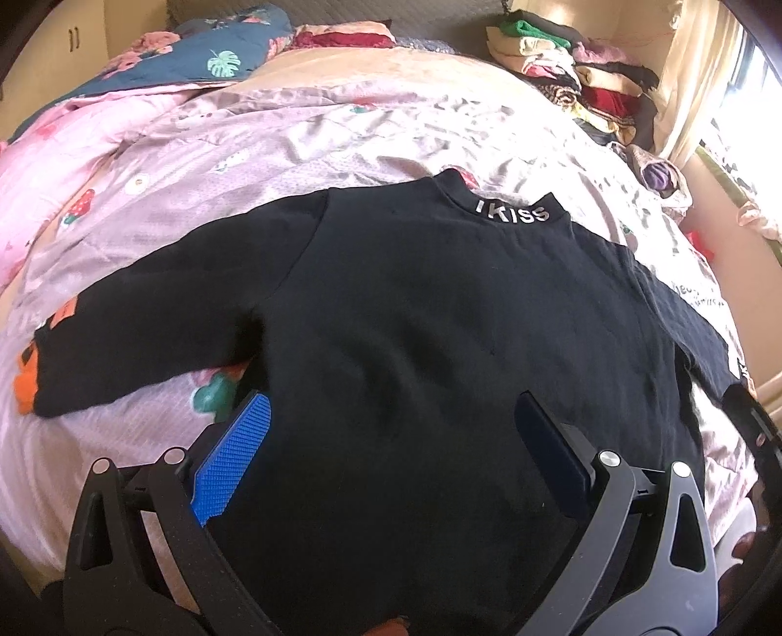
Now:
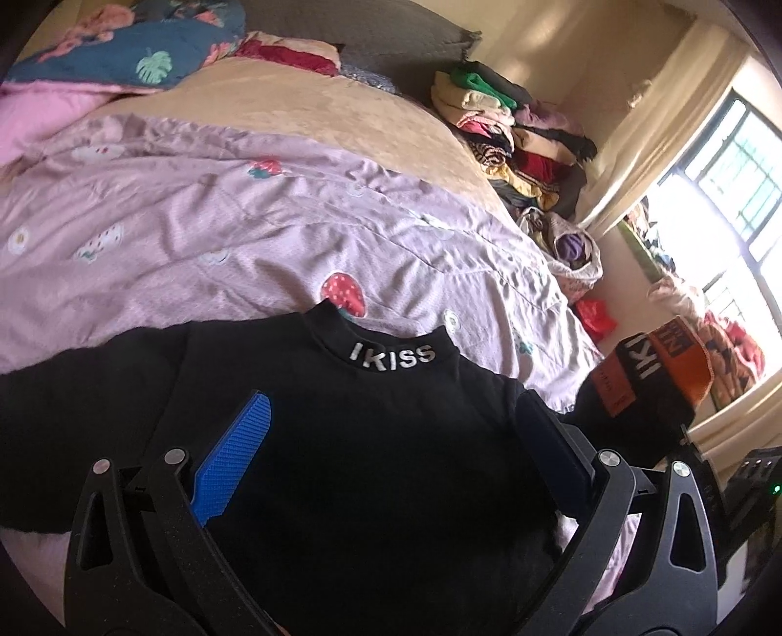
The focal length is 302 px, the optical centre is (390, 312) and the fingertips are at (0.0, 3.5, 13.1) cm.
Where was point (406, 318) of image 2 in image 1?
[517, 193]
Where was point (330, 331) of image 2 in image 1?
[456, 190]
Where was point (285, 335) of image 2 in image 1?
[416, 192]
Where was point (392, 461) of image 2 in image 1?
[529, 286]
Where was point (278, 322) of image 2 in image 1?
[410, 184]
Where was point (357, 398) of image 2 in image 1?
[488, 238]
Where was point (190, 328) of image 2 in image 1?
[330, 192]
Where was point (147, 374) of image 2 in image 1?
[292, 222]
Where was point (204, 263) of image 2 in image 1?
[331, 160]
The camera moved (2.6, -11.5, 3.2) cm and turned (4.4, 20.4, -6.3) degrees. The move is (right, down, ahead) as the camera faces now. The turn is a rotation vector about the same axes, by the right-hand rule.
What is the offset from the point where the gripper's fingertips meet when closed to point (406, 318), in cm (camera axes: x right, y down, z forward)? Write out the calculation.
Same point in image 1: (517, 193)
Lens distortion: too large to triangulate
Depth by eye ≈ 33.9 cm
Right of the camera = (x - centre x) × depth / focal length = (406 - 390) × 33.9 / 302 = 1.8 cm
Down from the camera = (y - centre y) × depth / focal length = (318 - 312) × 33.9 / 302 = 0.7 cm
Offset = (right, down, depth) - fingertips = (1.8, 0.7, 33.9) - (0.0, 3.5, 13.1) = (1.8, -2.8, 20.8) cm
Between the fingers? no
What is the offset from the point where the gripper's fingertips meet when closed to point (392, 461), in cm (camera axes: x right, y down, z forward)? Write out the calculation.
Same point in image 1: (529, 286)
Lens distortion: too large to triangulate
Depth by eye ≈ 22.2 cm
Right of the camera ≈ 0.2 cm
Down from the camera ≈ 12.0 cm
Offset = (right, down, depth) - fingertips = (0.2, 12.0, 22.2) - (0.0, 3.5, 13.1) = (0.2, 8.5, 9.1) cm
Between the fingers? no
